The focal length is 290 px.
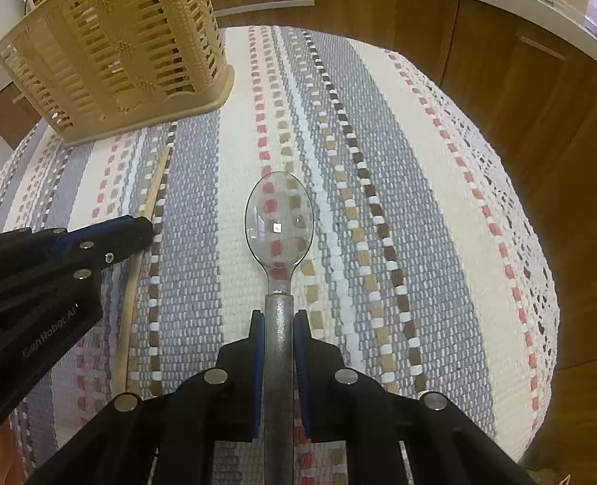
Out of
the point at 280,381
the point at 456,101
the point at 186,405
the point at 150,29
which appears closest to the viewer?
the point at 186,405

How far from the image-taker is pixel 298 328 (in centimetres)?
10.9

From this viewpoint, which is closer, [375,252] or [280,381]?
[280,381]

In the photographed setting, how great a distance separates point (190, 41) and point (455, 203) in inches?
7.71

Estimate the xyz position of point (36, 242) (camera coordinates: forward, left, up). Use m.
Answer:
(0.104, 0.133, 0.001)

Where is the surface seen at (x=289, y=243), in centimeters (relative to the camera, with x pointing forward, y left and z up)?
(14.9, 0.5, -0.1)

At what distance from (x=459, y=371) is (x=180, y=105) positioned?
0.252 metres

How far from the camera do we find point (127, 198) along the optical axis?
0.173 m

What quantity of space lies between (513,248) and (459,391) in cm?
8.8

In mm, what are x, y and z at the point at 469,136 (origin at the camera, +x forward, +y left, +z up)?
(174, -125, 77)

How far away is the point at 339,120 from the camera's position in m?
0.186

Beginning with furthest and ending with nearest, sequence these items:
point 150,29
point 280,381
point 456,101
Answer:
1. point 456,101
2. point 150,29
3. point 280,381

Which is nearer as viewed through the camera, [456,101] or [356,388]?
[356,388]

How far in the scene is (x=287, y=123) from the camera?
0.619ft

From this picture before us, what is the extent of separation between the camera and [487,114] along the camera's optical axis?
477 millimetres

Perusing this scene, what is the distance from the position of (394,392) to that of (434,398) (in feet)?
0.169

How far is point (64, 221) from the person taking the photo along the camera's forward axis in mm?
172

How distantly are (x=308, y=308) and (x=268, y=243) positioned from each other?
4.0cm

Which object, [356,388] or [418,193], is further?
[418,193]

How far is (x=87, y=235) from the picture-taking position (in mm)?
113

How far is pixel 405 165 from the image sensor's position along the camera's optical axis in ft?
0.545

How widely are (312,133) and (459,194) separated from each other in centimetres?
10.1

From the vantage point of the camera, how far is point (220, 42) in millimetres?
196
